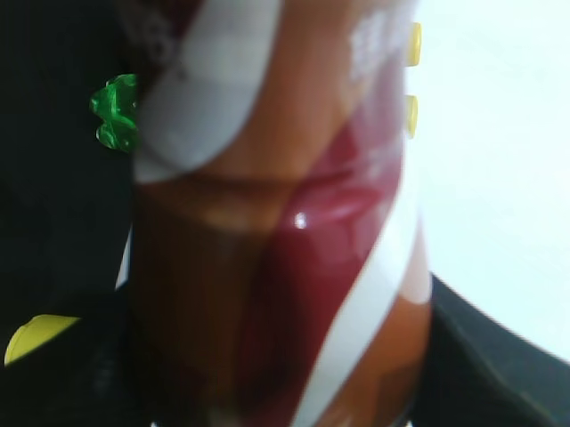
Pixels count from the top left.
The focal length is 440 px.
<question>Depth estimate for pixel x=77, y=185, please.
A) 18 centimetres B) 36 centimetres C) 68 centimetres D) 131 centimetres</question>
<answer>B) 36 centimetres</answer>
<question>the depth at pixel x=530, y=92?
A) 24 centimetres B) 35 centimetres C) 16 centimetres</question>
<answer>B) 35 centimetres</answer>
<question>Distance of pixel x=116, y=217 relative to pixel x=68, y=131?
A) 19 centimetres B) 29 centimetres C) 13 centimetres D) 9 centimetres</question>
<answer>D) 9 centimetres</answer>
